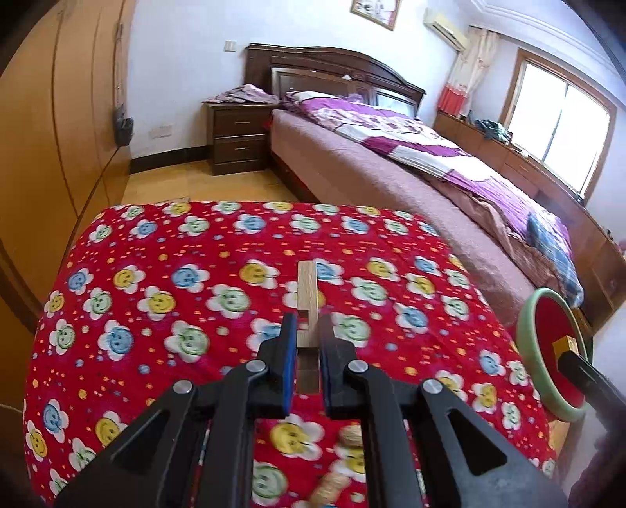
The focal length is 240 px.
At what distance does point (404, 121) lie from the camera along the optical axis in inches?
69.55

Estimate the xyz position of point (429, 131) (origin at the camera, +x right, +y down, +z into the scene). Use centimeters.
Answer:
(125.0, -133.6, 203.8)

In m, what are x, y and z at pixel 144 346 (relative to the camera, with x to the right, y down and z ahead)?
(-0.142, 0.075, 0.160)

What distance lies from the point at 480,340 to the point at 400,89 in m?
2.785

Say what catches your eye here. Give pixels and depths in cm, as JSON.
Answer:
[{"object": "dark nightstand", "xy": [239, 137], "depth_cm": 143.0}, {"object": "narrow wooden clothespin", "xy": [307, 297], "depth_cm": 12.8}, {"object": "red smiley-flower cloth", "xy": [176, 274], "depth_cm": 22.2}]

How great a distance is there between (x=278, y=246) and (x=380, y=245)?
0.453 ft

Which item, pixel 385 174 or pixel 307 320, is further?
pixel 385 174

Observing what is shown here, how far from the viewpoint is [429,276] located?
287 millimetres

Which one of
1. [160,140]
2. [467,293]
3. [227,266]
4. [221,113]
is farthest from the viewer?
[160,140]

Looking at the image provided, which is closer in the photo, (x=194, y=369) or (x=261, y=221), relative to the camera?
(x=194, y=369)

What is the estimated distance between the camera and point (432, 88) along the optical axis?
2212 millimetres

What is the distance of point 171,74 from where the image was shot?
3.607 ft

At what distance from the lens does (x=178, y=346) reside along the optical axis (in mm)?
169

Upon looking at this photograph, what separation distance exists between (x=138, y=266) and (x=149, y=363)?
0.385ft

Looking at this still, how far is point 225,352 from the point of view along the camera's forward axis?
176 mm

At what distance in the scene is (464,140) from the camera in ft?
7.713

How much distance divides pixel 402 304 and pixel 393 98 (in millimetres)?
2630

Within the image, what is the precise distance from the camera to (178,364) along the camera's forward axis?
15.8 centimetres
